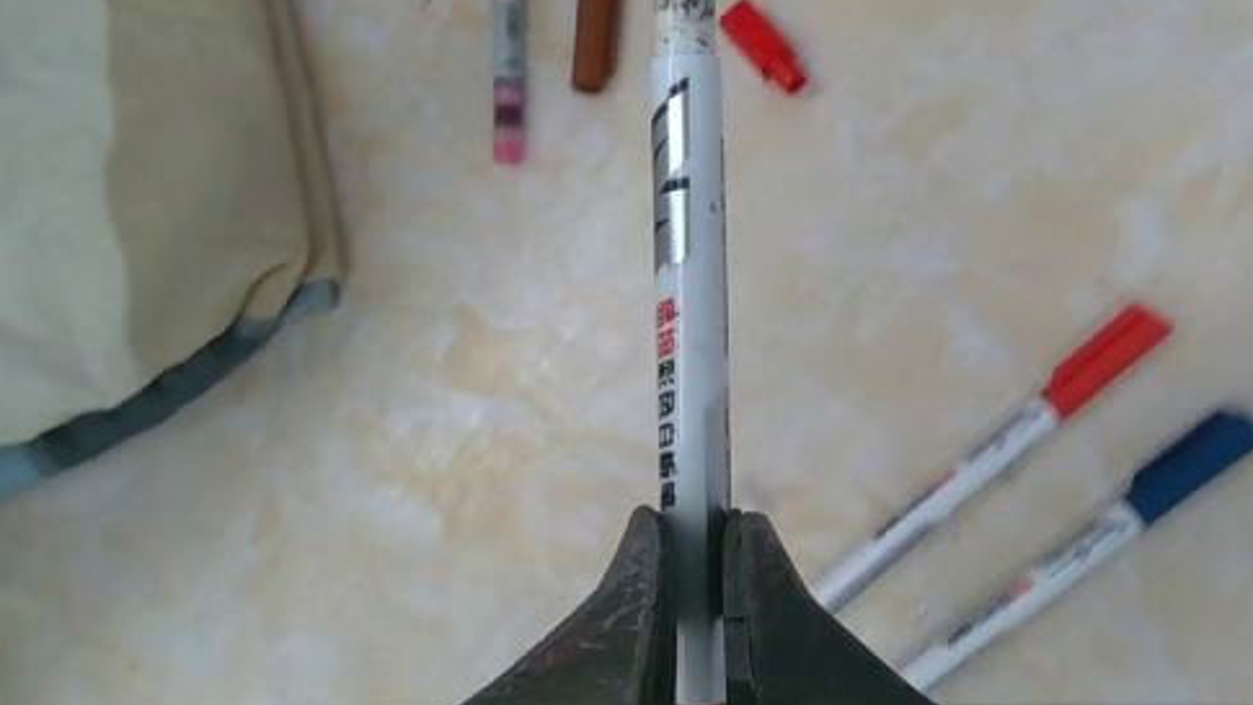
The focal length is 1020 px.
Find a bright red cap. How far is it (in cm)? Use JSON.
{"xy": [745, 24], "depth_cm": 32.2}
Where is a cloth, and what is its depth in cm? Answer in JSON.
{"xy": [125, 192], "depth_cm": 34.5}
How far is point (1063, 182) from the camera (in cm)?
30.1
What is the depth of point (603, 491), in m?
0.33
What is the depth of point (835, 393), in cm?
31.1
